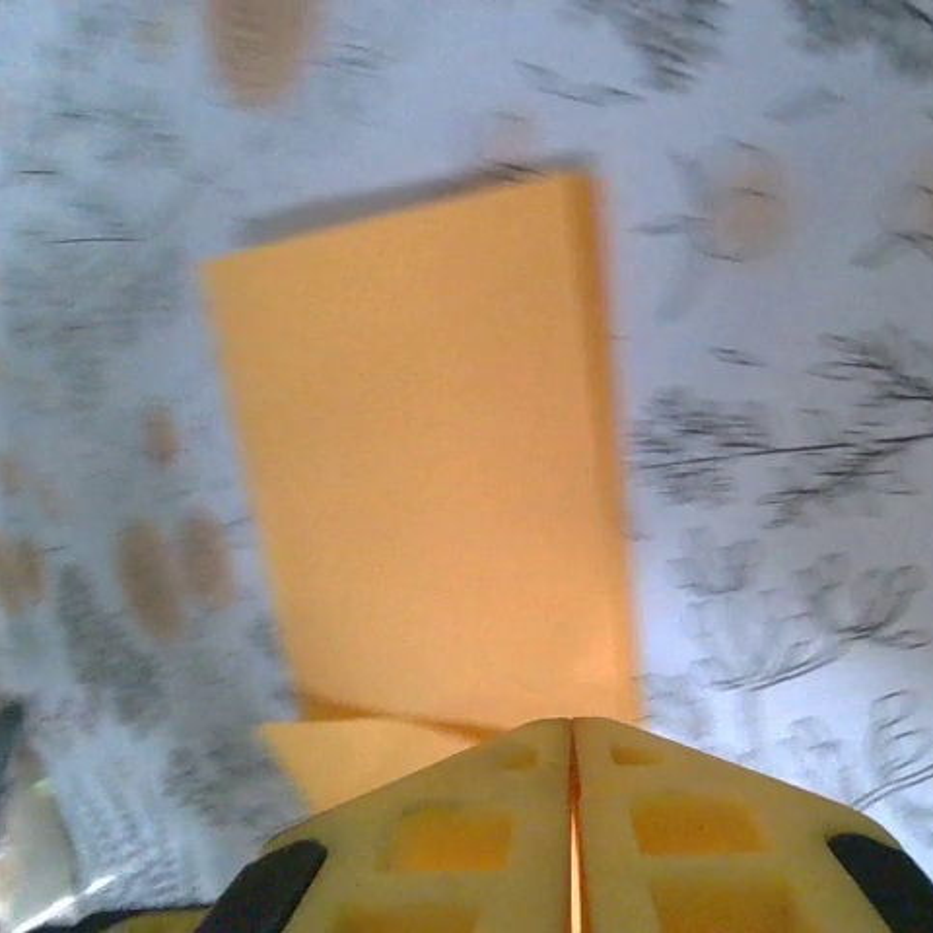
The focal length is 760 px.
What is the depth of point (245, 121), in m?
0.165
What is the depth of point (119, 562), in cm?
24.8
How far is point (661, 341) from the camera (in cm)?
11.2
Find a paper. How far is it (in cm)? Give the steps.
Position in the image: (416, 370)
Opposite edges: (397, 215), (447, 722)
Span in pixels = √((447 - 397)² + (722 - 215)²) = 509 px
Actual span ≈ 10.2 cm
Distance from the camera = focal length × actual span / span in pixels = 760 × 10.2 / 509 = 15.2 cm
